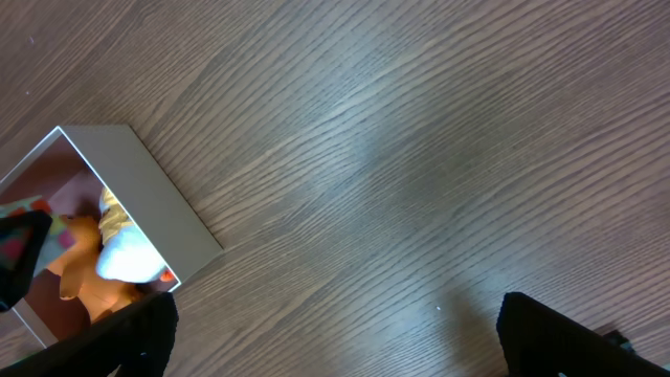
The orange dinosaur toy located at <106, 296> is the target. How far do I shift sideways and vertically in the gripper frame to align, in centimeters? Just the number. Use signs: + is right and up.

-26, -21

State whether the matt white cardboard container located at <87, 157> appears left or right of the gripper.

left

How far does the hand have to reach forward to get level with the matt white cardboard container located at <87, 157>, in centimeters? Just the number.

23

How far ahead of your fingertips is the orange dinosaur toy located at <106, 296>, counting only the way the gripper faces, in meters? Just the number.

0.23

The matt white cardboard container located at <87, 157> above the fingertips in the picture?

yes

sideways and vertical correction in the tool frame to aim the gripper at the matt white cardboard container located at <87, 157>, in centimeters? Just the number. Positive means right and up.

-24, -4

